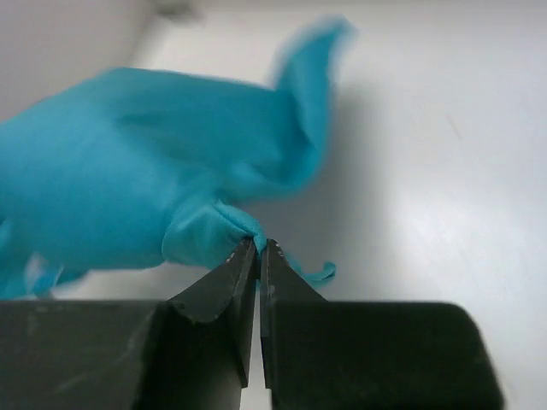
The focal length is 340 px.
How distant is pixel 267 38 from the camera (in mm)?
616

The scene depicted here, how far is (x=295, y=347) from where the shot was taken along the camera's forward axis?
0.033 metres

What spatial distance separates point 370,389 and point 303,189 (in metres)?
0.447

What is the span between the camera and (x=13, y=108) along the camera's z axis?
2.008ft

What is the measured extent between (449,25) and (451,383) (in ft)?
1.801

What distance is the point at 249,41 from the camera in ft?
2.096

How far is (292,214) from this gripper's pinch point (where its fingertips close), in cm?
32.0

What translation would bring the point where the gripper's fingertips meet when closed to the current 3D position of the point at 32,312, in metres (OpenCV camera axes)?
(-0.018, -0.006, -0.116)

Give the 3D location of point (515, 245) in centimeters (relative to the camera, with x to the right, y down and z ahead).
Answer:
(24.6, 3.6, 33.7)

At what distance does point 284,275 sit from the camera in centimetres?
9.8

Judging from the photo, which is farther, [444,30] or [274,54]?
[274,54]

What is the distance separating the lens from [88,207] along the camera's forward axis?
19.0cm

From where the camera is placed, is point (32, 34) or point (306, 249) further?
point (32, 34)

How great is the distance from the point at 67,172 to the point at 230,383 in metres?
0.173

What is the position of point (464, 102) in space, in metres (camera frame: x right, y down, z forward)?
(0.235, -0.132, 0.409)

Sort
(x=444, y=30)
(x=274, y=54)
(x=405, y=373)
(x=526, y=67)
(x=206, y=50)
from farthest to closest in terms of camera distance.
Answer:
(x=206, y=50), (x=274, y=54), (x=444, y=30), (x=526, y=67), (x=405, y=373)

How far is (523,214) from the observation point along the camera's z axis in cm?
34.2

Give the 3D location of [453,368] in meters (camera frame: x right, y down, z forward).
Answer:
(0.016, 0.015, 0.030)

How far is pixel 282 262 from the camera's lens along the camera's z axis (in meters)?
0.110

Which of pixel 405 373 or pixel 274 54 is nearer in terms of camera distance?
pixel 405 373

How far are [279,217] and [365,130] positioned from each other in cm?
16.9

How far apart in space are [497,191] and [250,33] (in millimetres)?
516

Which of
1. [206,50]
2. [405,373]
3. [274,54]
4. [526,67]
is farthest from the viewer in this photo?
[206,50]

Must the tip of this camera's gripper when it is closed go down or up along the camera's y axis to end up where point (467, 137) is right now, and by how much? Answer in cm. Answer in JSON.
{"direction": "up", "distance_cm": 10.3}

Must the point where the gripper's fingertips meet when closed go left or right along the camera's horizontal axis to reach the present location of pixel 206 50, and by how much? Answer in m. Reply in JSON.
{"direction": "left", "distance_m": 0.134}

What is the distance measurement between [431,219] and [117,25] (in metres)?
0.738

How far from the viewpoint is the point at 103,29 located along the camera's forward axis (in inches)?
27.30
